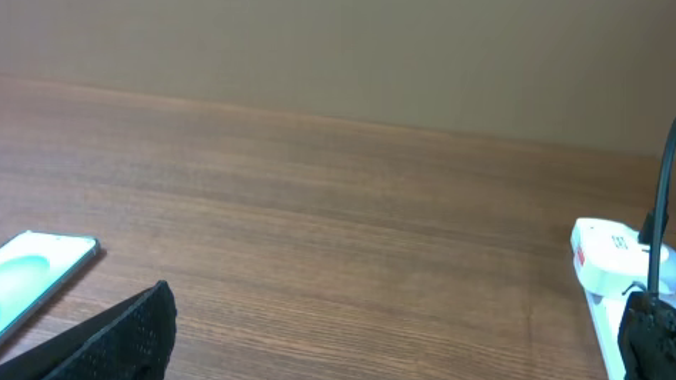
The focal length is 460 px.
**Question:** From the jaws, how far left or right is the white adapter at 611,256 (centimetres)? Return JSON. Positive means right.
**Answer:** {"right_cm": 14.9}

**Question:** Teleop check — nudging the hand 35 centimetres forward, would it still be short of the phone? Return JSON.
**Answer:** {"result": false}

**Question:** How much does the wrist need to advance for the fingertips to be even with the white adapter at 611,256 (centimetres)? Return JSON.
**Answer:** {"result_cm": 19.3}

